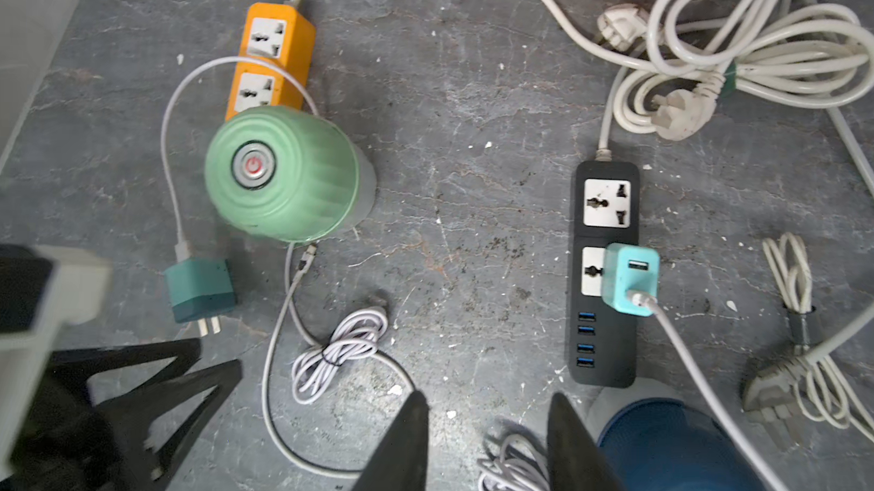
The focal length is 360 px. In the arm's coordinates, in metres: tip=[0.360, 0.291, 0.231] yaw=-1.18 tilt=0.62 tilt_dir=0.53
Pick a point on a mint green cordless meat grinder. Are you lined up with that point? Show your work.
Mint green cordless meat grinder: pixel (281, 174)
Going straight down, the gripper lands at: (518, 305)
Gap right in the picture ≈ -0.140 m
Gap up in the picture ≈ 0.083 m
Picture right, in the arm's axes = (cos(yaw), sin(yaw)) = (cos(-1.18), sin(-1.18)) = (0.381, -0.925)
Picture up, in the arm's axes = (-sin(yaw), cos(yaw)) = (0.925, 0.381)
Move = gap right * picture right + gap up * picture up = -0.140 * (0.381, -0.925) + 0.083 * (0.925, 0.381) = (0.023, 0.161) m
New position = tip + move = (0.360, 0.291) + (0.023, 0.161) = (0.383, 0.452) m
Distance to move = sqrt(0.023^2 + 0.161^2) = 0.163 m
Lined up (within 0.02 m)? 0.163 >= 0.02, so no
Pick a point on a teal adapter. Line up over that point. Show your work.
Teal adapter: pixel (632, 278)
Going straight down, the gripper lands at: (518, 305)
Gap right in the picture ≈ 0.073 m
Gap up in the picture ≈ 0.026 m
Picture right, in the arm's axes = (cos(yaw), sin(yaw)) = (cos(-1.18), sin(-1.18)) = (0.381, -0.925)
Picture up, in the arm's axes = (-sin(yaw), cos(yaw)) = (0.925, 0.381)
Move = gap right * picture right + gap up * picture up = 0.073 * (0.381, -0.925) + 0.026 * (0.925, 0.381) = (0.052, -0.058) m
New position = tip + move = (0.360, 0.291) + (0.052, -0.058) = (0.412, 0.233) m
Distance to move = sqrt(0.052^2 + (-0.058)^2) = 0.078 m
Lined up to begin with (within 0.02 m)? 0.078 >= 0.02, so no
